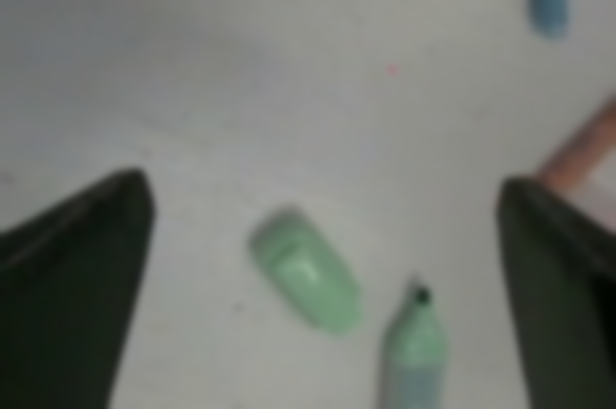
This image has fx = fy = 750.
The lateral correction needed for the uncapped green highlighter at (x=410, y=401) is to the right.
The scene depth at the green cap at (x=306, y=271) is 26.9 cm.
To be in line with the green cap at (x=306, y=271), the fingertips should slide 1.0 cm left.
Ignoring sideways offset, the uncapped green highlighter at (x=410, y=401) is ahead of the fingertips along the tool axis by 1.6 cm.
